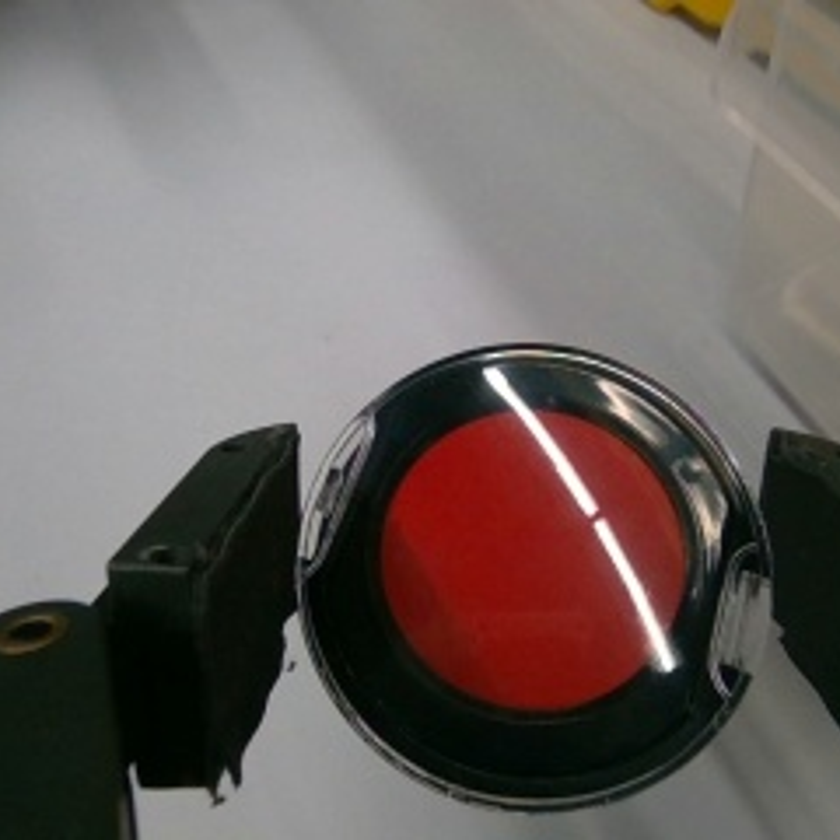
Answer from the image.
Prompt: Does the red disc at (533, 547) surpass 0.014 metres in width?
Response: yep

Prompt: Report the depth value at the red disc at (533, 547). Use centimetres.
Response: roughly 8.6 centimetres

